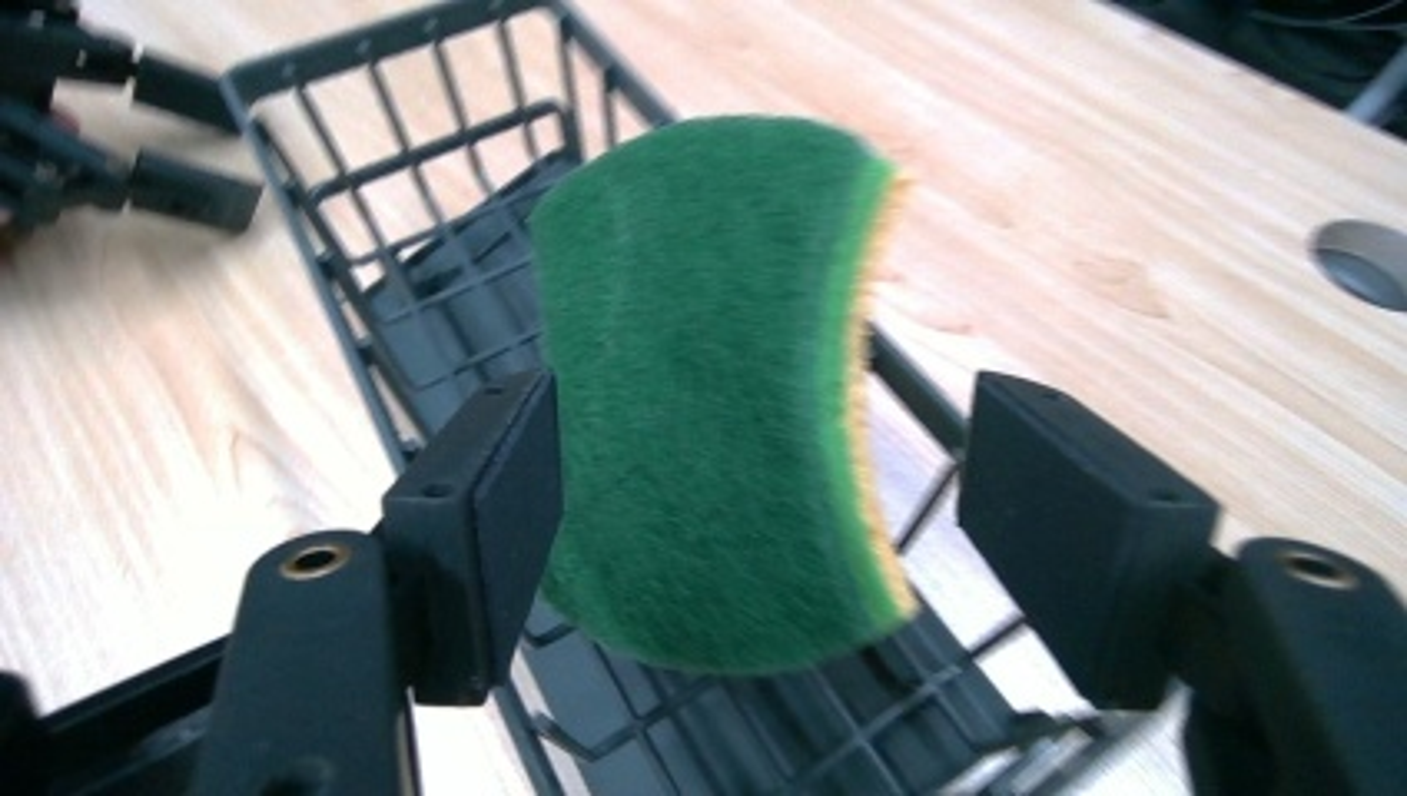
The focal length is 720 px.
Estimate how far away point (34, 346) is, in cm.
26.4
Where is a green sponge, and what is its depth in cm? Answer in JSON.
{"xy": [715, 383], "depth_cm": 12.5}
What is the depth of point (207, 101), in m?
0.305
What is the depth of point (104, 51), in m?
0.275
